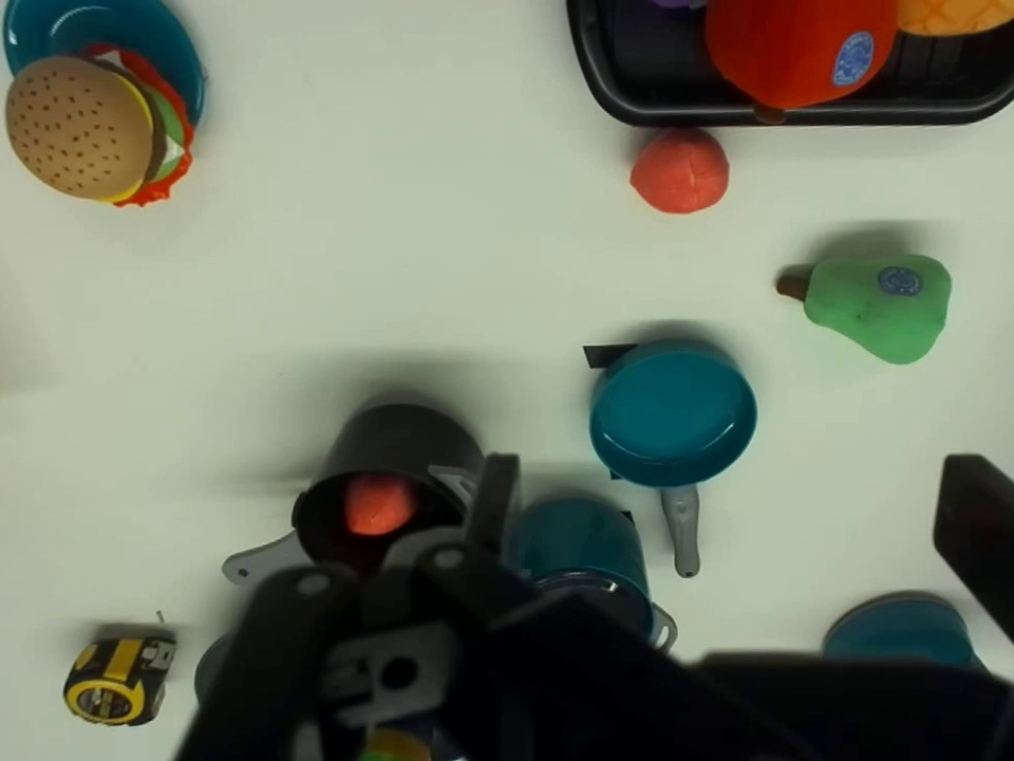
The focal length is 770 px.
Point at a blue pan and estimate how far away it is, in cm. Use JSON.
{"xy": [675, 413], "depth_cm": 54.4}
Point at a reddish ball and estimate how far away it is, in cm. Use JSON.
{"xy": [379, 504], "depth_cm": 51.6}
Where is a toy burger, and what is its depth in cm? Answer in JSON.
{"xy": [80, 127], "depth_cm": 37.2}
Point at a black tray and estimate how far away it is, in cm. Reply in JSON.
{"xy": [941, 112], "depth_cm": 42.0}
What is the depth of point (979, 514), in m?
0.142
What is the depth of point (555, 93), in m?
0.432
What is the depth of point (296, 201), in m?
0.461
